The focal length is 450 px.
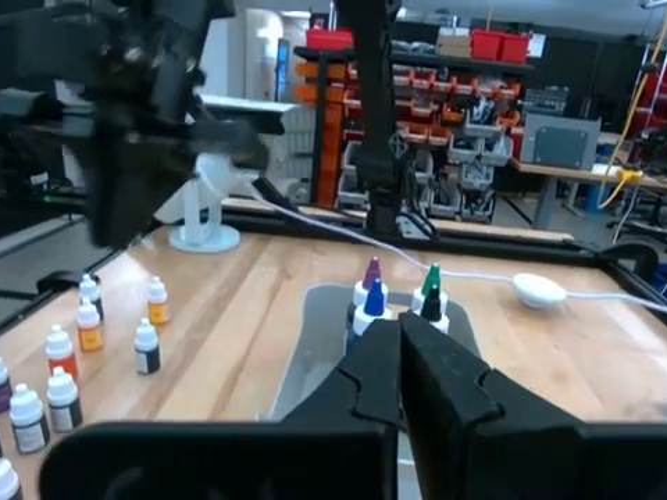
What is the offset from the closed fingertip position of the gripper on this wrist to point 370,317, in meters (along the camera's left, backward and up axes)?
(-0.011, -0.209, -0.028)

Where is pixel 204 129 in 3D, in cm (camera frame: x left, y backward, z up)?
(8.0, -28.7, 7.5)

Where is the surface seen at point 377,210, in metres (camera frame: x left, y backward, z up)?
(-0.071, -0.725, 0.063)

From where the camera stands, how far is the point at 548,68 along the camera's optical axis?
341.3 centimetres

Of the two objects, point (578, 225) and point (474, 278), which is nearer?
point (474, 278)

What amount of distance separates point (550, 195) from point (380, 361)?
2529mm

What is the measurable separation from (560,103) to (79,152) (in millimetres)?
3736

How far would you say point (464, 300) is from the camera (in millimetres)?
572

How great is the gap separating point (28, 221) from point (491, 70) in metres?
2.712

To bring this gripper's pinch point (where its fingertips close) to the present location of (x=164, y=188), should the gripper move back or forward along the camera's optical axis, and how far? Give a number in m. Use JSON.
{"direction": "forward", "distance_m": 0.207}

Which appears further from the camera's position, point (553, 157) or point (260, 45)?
point (260, 45)

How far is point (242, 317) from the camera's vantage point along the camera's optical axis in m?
0.495

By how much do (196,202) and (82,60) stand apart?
15.03 inches

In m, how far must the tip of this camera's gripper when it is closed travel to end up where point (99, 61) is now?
0.230

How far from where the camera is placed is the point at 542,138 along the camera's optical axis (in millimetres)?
2054

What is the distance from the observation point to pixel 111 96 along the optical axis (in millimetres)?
267

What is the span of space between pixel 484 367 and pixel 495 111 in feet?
7.278

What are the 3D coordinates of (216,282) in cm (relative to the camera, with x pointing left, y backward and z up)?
(14.5, -57.0, -4.1)

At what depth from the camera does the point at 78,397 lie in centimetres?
33.2

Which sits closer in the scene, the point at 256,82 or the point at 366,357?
the point at 366,357

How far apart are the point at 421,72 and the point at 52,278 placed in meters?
1.901

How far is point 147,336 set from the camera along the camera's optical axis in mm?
388

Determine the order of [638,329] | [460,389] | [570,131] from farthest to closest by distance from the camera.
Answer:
[570,131], [638,329], [460,389]

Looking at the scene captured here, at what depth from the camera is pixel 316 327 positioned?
0.395 m

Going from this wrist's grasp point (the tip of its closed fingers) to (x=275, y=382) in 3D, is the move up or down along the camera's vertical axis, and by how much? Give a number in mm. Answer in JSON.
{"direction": "down", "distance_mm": 97}

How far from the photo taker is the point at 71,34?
241mm

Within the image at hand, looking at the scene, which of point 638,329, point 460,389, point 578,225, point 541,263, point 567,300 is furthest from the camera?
point 578,225
